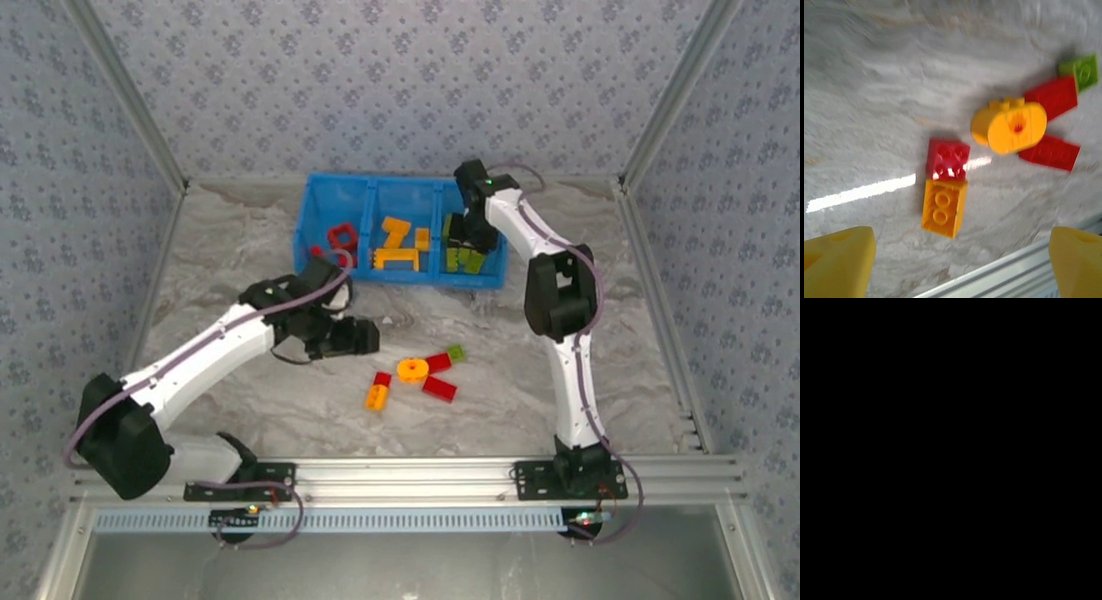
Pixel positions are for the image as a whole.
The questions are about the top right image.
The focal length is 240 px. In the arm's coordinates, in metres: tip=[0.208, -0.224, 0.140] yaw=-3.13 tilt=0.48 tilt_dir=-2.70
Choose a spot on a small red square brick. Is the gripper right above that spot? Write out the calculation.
Small red square brick: pixel (948, 158)
Where the gripper would land: (897, 157)
Gap right in the image: about 0.039 m
Gap up in the image: about -0.001 m
Image right, in the arm's axes = (cos(yaw), sin(yaw)) = (cos(-3.13), sin(-3.13)) = (-1.000, -0.012)
Image up, in the arm's axes = (-sin(yaw), cos(yaw)) = (0.012, -1.000)
Move = gap right * image right + gap up * image up = 0.039 * (-1.000, -0.012) + (-0.001) * (0.012, -1.000) = (-0.039, 0.001) m
Target = tip + move = (0.208, -0.224) + (-0.039, 0.001) = (0.169, -0.223) m
Length of the move = sqrt((-0.039)^2 + 0.001^2) = 0.039 m
Lined up (within 0.02 m)? 0.039 >= 0.02, so no
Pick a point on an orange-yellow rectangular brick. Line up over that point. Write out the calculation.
Orange-yellow rectangular brick: pixel (944, 208)
Where the gripper would land: (897, 157)
Gap right in the image: about 0.033 m
Gap up in the image: about -0.044 m
Image right, in the arm's axes = (cos(yaw), sin(yaw)) = (cos(-3.13), sin(-3.13)) = (-1.000, -0.012)
Image up, in the arm's axes = (-sin(yaw), cos(yaw)) = (0.012, -1.000)
Move = gap right * image right + gap up * image up = 0.033 * (-1.000, -0.012) + (-0.044) * (0.012, -1.000) = (-0.034, 0.044) m
Target = tip + move = (0.208, -0.224) + (-0.034, 0.044) = (0.174, -0.180) m
Length of the move = sqrt((-0.034)^2 + 0.044^2) = 0.056 m
Lined up before the move (within 0.02 m)? 0.056 >= 0.02, so no
